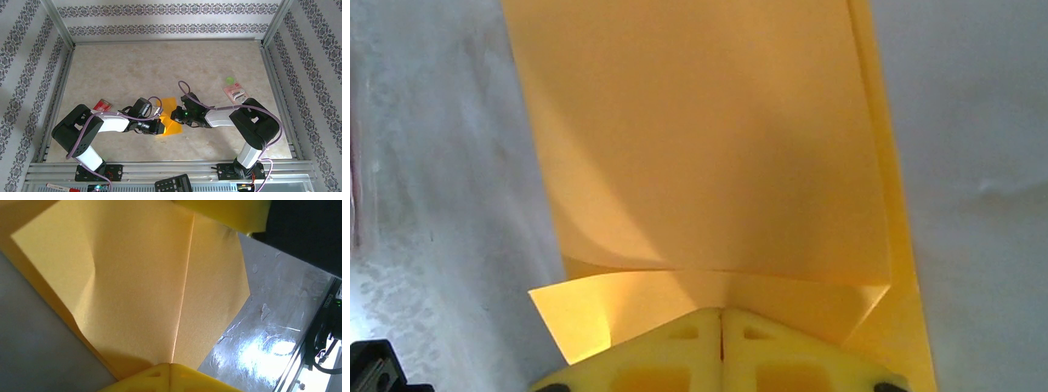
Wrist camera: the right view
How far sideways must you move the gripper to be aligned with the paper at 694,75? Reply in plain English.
Laterally, the paper at 694,75 lies away from the gripper tips by 0.005 meters left.
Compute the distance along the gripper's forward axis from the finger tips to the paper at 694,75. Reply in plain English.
In the gripper's forward direction, the gap from the tips to the paper at 694,75 measures 0.017 meters.
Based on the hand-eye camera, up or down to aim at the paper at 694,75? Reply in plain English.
To aim directly at the paper at 694,75, the end effector must shift, in its own camera frame, up.
